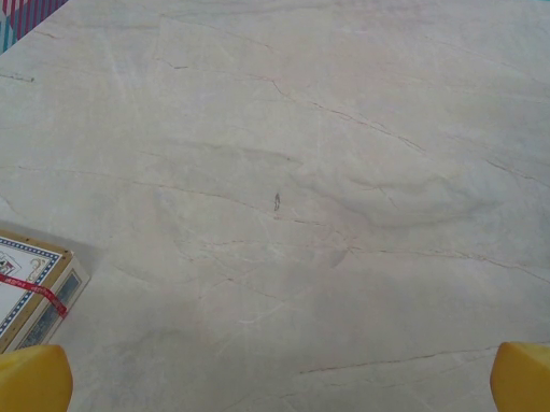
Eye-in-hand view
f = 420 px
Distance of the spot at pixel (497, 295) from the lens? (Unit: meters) 0.169 metres
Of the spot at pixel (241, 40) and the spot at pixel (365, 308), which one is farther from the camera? the spot at pixel (241, 40)
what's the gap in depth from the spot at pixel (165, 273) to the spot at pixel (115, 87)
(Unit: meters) 0.090 metres
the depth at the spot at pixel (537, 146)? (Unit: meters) 0.227 metres
